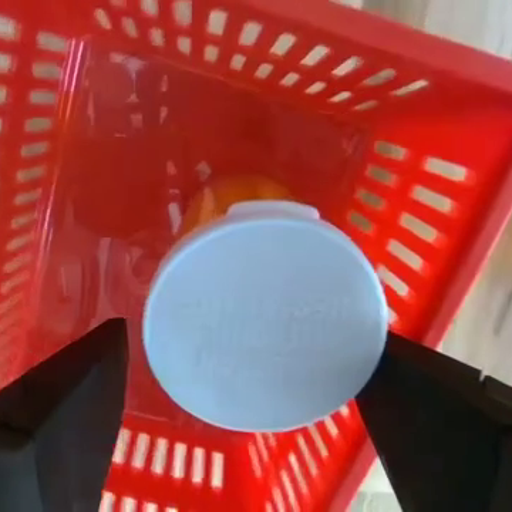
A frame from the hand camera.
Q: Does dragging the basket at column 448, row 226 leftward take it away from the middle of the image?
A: no
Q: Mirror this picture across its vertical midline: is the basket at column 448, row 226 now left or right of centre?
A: left
